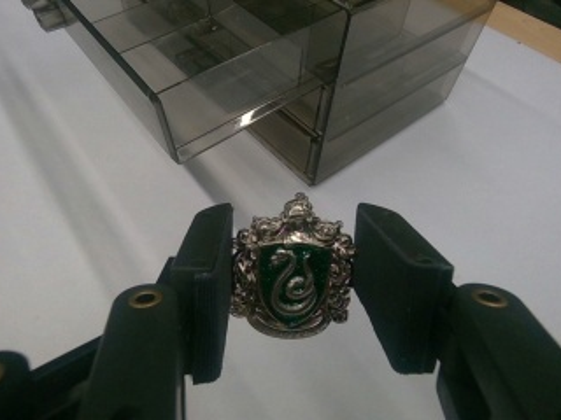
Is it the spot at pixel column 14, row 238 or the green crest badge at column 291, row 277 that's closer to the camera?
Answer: the green crest badge at column 291, row 277
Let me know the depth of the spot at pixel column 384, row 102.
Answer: approx. 8.5 in
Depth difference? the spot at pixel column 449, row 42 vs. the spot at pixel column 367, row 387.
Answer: approx. 2.4 in
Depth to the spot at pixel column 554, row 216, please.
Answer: approx. 9.0 in
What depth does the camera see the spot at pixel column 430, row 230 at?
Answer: approx. 8.5 in
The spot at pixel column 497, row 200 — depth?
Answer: approx. 9.2 in
